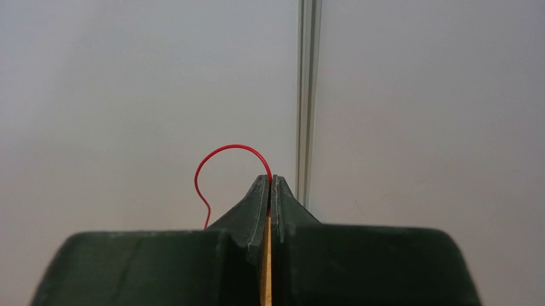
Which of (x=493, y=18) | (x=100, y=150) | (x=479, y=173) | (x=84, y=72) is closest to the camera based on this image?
(x=493, y=18)

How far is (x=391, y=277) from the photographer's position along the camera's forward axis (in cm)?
3.1

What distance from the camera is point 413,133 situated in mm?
386

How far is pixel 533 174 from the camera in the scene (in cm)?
27.2

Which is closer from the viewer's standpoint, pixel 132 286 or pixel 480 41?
pixel 132 286

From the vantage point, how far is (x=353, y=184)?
0.549 meters

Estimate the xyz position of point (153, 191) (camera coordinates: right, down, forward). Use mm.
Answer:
(-240, 82, 566)

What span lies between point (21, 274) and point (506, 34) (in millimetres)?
843

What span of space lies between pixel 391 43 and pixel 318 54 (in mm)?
166

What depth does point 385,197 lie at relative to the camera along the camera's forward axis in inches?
18.77

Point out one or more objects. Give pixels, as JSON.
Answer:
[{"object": "thin red wire", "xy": [233, 145]}]

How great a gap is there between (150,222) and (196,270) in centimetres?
64.4

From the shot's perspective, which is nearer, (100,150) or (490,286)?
(490,286)

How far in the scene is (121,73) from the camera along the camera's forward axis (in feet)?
1.393

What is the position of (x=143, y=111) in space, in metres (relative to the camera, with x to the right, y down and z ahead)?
(-0.215, -0.069, 0.470)

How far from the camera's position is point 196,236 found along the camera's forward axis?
0.034 metres

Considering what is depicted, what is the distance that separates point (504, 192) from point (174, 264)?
1.252 feet

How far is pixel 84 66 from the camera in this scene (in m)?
0.398
